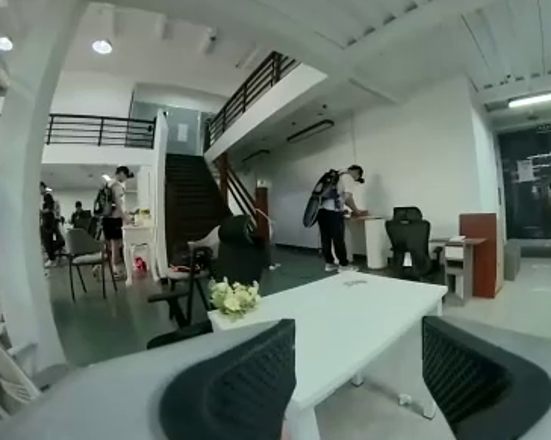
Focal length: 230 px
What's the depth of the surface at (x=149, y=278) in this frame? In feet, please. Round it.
I'd estimate 11 feet.
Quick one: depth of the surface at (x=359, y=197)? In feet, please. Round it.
The depth is 12 feet.
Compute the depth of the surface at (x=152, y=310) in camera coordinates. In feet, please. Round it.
That's 7 feet.
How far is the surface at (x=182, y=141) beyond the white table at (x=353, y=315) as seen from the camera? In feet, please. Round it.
My estimate is 23 feet.
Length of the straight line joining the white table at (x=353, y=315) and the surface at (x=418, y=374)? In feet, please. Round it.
3 feet or so.
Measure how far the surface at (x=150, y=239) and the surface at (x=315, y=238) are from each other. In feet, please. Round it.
They're about 9 feet apart.
